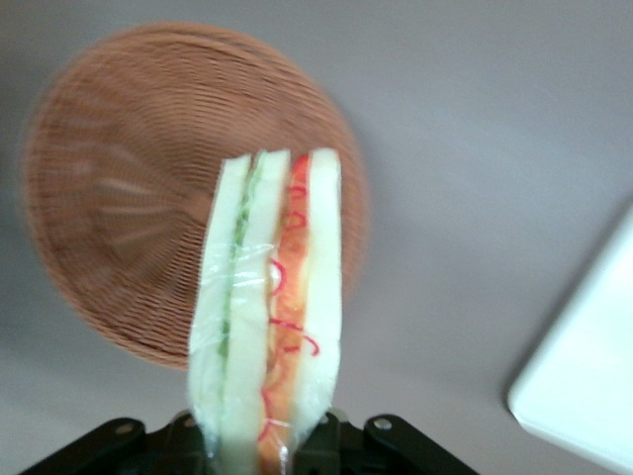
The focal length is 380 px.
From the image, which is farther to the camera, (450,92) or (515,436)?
(515,436)

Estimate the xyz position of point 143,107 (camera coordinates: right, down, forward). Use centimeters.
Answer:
(-15.7, -12.1, 34.1)

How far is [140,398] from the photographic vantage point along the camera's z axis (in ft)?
1.429

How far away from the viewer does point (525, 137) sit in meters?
0.340

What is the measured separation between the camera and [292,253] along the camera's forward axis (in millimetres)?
120

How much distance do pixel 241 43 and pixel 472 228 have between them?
25.7cm

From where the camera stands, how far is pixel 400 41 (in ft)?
1.077

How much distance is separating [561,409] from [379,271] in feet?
0.799

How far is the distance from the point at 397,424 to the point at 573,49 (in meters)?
0.356

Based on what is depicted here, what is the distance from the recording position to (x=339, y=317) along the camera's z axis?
0.117 m

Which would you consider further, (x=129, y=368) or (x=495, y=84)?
(x=129, y=368)

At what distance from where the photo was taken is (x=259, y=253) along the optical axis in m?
0.119

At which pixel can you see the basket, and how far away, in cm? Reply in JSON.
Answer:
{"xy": [110, 198], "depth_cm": 36.5}

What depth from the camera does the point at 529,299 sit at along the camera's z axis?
14.82 inches

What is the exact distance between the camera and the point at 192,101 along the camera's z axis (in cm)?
33.9

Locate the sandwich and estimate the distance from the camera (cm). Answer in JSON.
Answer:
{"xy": [269, 298], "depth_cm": 11.5}

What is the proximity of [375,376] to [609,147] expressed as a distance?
309 millimetres

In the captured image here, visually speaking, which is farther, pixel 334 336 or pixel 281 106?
pixel 281 106

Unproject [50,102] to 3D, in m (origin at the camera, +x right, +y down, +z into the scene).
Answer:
(-0.217, -0.113, 0.308)
